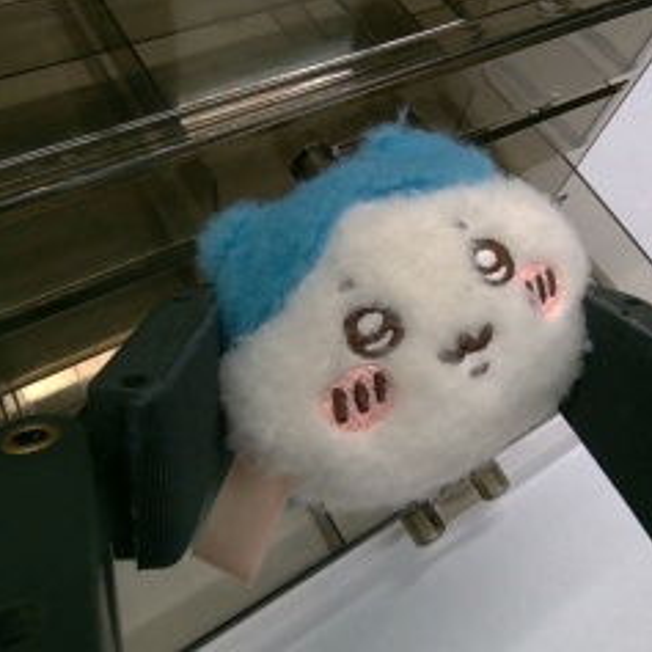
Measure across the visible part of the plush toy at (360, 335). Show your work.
True size ≈ 5.9 cm
Edge pixels: (226, 409), (567, 223)
Apparent size = sqrt((567 - 226)^2 + (409 - 223)^2) = 388 px
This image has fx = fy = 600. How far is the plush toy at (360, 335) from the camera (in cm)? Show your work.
Distance = focal length * true size / apparent size = 600 * 5.9 / 388 = 9.1 cm
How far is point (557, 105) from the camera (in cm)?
18.3
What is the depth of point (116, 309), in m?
0.143
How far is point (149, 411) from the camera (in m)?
0.067
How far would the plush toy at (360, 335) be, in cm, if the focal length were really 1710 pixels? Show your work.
Distance = focal length * true size / apparent size = 1710 * 5.9 / 388 = 26.0 cm
